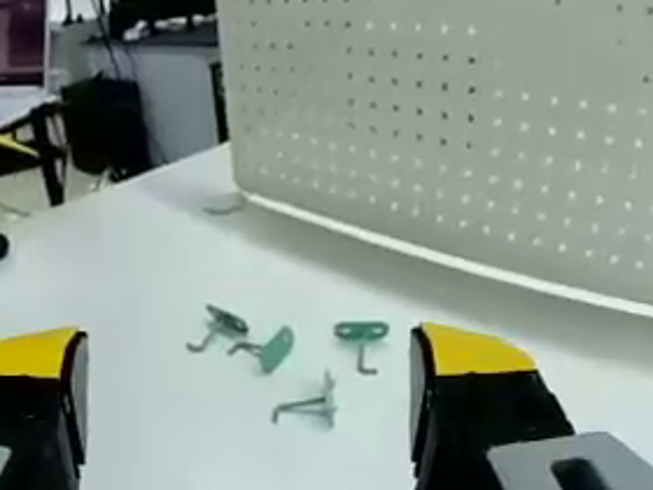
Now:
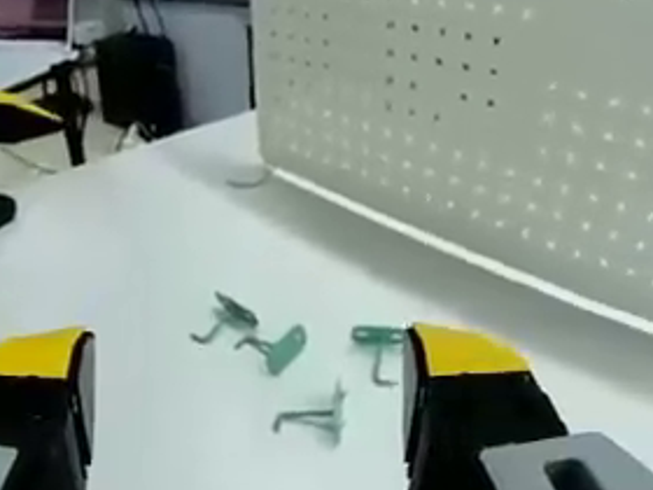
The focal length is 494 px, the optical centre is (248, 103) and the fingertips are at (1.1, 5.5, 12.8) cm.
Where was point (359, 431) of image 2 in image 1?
[350, 415]
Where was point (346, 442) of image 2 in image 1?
[339, 425]
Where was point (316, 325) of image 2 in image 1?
[302, 326]
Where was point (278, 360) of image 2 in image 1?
[270, 360]
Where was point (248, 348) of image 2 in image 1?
[241, 353]
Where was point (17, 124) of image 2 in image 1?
[0, 159]
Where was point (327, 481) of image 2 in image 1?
[322, 464]
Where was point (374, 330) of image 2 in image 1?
[356, 325]
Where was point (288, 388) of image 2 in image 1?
[280, 383]
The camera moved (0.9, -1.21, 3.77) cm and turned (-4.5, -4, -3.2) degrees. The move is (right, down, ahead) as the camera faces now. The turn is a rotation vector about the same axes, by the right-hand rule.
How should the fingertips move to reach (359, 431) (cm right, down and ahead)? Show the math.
In image 1: (350, 415)
Lens distortion: too large to triangulate
Depth by eye ≈ 25.3 cm
Right of the camera ≈ 6.9 cm
Down from the camera ≈ 20.5 cm
From the fingertips = (right, down, depth) − fingertips = (6.9, 20.5, 25.3) − (1.1, 5.5, 12.8) = (5.8, 15.0, 12.5) cm
Would closing now pinch that exact spot? no
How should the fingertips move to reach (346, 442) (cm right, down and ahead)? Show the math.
In image 1: (339, 425)
Lens distortion: too large to triangulate
Depth by eye ≈ 24.7 cm
Right of the camera ≈ 6.0 cm
Down from the camera ≈ 20.8 cm
From the fingertips = (right, down, depth) − fingertips = (6.0, 20.8, 24.7) − (1.1, 5.5, 12.8) = (4.9, 15.3, 11.9) cm
Would closing now pinch that exact spot? no
